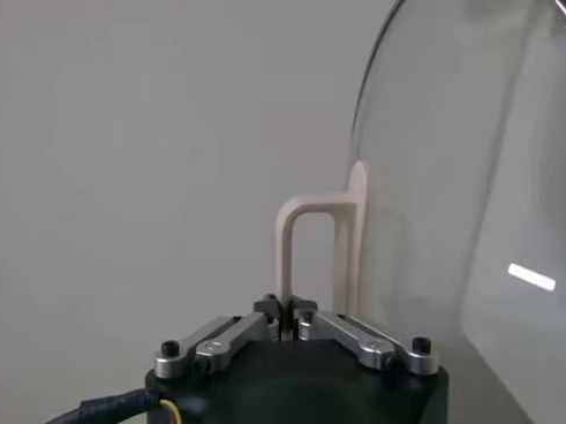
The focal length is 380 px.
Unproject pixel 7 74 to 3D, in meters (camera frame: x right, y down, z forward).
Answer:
(-0.423, -0.211, 0.558)

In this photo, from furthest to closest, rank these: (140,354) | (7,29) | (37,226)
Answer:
(140,354) → (37,226) → (7,29)

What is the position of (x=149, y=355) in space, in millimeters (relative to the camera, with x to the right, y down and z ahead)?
(-249, 266, 686)

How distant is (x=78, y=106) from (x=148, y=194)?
0.556 ft

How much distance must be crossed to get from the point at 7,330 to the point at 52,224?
0.799 ft

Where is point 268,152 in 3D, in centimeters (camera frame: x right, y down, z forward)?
(-2.4, -9.1, 58.9)

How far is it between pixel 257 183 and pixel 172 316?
0.940 feet

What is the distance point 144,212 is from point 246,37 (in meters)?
0.315

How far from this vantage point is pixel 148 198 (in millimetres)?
611

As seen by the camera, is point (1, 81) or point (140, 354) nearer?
point (1, 81)

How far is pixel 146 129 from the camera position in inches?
22.89

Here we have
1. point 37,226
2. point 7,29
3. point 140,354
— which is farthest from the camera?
point 140,354

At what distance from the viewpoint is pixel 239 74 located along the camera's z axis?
559 mm

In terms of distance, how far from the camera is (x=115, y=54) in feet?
1.811

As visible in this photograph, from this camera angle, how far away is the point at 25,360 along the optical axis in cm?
69.2

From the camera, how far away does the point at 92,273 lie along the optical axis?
25.45 inches

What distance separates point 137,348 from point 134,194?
29.4cm

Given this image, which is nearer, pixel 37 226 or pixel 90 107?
pixel 90 107

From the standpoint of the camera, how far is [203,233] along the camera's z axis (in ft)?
2.053

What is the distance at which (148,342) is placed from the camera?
0.677m

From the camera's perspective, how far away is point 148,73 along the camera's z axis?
559 millimetres

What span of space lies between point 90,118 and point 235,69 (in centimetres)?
24.0

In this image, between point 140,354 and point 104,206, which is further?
point 140,354
